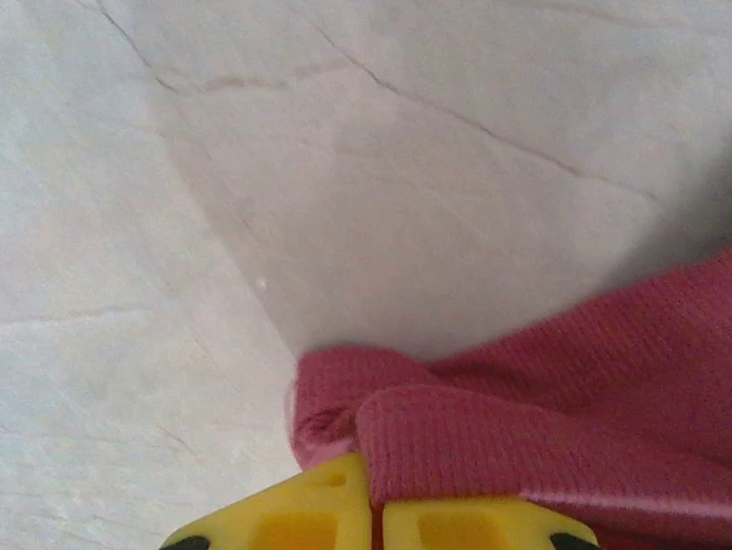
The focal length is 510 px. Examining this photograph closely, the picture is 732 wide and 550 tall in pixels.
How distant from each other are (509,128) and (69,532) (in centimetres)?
17.6

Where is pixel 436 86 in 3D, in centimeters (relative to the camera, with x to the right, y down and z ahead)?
(1.2, -3.2, 8.8)

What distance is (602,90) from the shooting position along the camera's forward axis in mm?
84

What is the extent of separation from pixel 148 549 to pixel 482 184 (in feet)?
0.496

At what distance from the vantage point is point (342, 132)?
0.094 meters

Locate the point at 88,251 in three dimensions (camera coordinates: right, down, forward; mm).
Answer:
(-61, -5, 113)

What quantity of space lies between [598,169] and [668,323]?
3.5cm

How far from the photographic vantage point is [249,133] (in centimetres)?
9.6

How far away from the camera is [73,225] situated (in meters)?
0.111

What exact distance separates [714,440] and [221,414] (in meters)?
0.112

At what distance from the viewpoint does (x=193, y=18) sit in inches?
3.51

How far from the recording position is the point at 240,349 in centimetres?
11.9

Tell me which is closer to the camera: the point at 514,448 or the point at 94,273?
the point at 514,448

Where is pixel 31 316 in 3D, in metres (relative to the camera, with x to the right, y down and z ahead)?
(-0.081, 0.010, 0.124)

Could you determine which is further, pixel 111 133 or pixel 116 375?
pixel 116 375

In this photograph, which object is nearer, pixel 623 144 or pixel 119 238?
pixel 623 144

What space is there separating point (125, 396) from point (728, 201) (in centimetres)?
14.0

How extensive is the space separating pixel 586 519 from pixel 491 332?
0.130 ft

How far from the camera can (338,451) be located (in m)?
0.102

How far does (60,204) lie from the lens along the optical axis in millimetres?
109

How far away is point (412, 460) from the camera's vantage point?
0.077 meters
